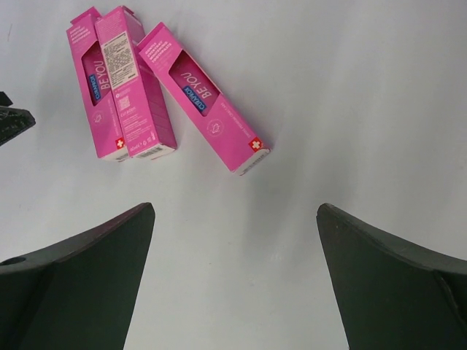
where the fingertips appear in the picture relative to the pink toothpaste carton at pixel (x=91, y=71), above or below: below
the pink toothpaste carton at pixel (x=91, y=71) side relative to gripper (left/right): left
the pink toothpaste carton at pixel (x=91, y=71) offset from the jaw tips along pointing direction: 20.1 cm
